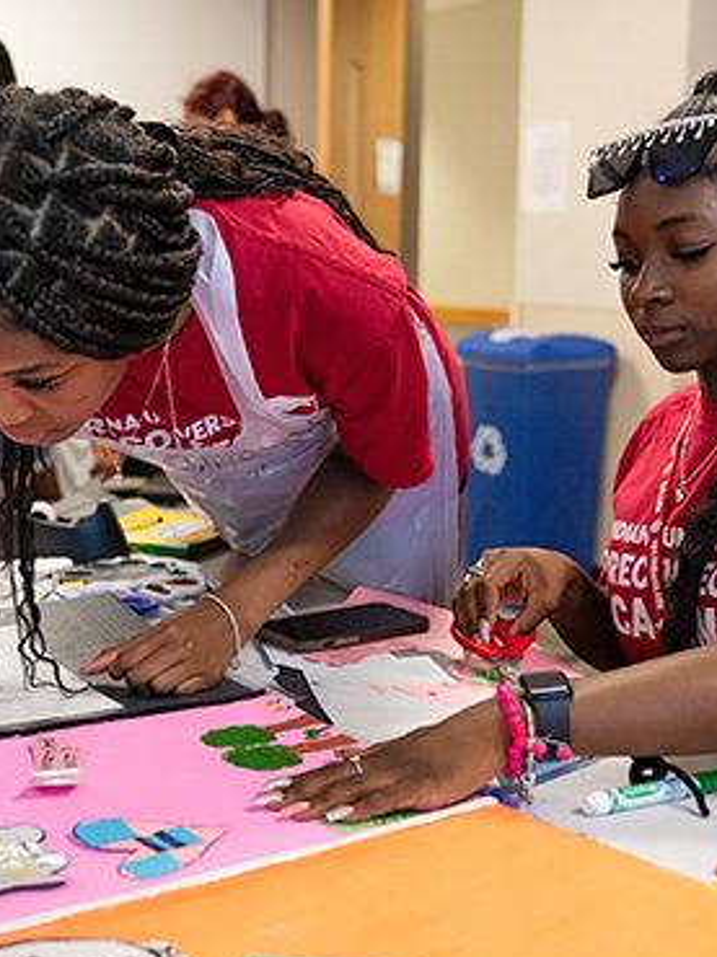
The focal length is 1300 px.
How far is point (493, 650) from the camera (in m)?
1.067
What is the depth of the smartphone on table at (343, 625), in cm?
114.2
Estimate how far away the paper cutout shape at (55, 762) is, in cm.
82.1
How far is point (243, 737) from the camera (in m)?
0.894
